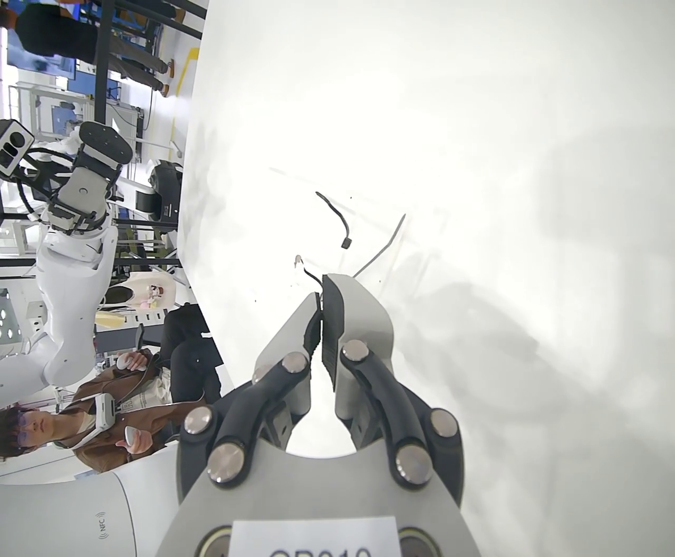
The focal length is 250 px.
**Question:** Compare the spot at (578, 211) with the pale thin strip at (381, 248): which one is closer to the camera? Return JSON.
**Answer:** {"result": "spot at (578, 211)"}

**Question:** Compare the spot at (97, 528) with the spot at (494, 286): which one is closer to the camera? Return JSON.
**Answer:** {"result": "spot at (494, 286)"}

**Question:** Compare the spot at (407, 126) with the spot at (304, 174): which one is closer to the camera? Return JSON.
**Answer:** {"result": "spot at (407, 126)"}

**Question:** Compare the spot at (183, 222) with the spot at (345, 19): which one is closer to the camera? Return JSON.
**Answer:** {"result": "spot at (345, 19)"}

